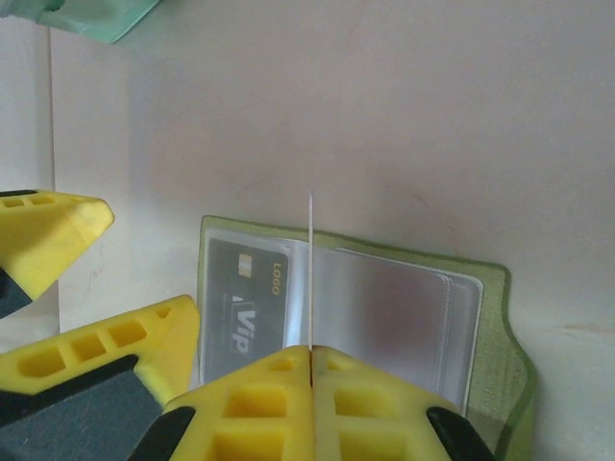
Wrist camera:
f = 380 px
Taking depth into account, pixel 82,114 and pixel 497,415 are 493 millimetres apart.
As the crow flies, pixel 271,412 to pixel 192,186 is 214 millimetres.
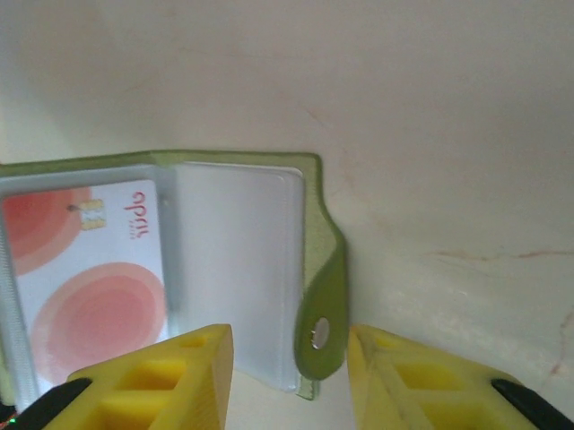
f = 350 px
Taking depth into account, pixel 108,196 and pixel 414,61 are 126 millimetres apart.
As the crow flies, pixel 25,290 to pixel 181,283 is 69 millimetres.
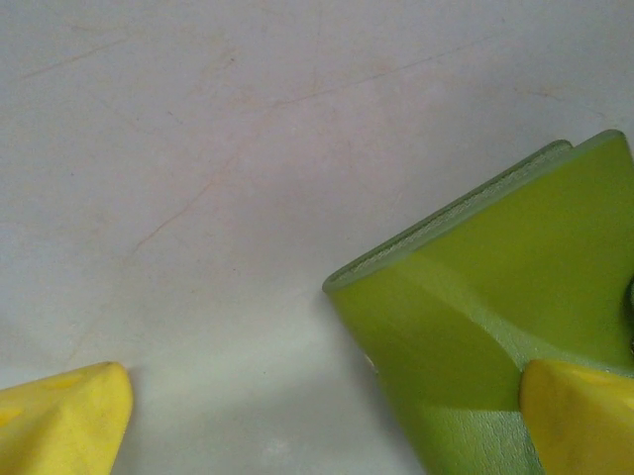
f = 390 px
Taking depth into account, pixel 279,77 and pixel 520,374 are 92 millimetres apart.
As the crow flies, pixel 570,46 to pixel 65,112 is 131 millimetres.
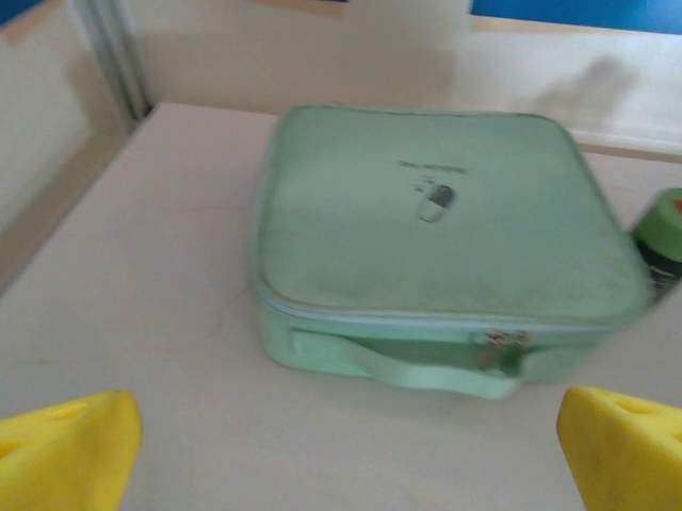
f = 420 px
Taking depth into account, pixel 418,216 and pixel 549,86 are 293 millimetres apart.
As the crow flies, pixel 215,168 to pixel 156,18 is 191 millimetres.
